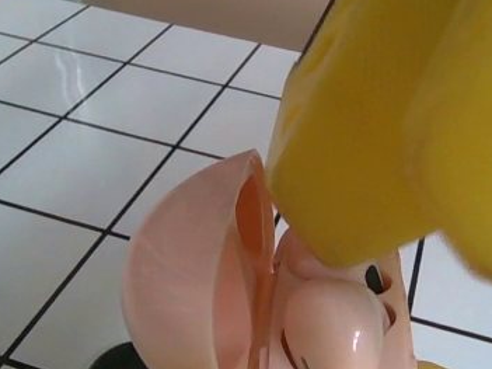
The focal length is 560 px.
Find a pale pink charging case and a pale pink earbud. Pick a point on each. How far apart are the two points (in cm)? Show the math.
Pale pink charging case: pixel (206, 292), depth ≈ 6.1 cm
Pale pink earbud: pixel (338, 323), depth ≈ 6.7 cm
Offset across the image ≈ 1.5 cm
Depth offset = 6.7 - 6.1 = 0.6 cm
Distance = sqrt(offset across the image^2 + depth offset^2) = sqrt(1.5^2 + 0.6^2) = 1.6 cm
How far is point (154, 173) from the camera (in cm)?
41.0
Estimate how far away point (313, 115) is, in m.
0.06
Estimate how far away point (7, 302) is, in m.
0.31
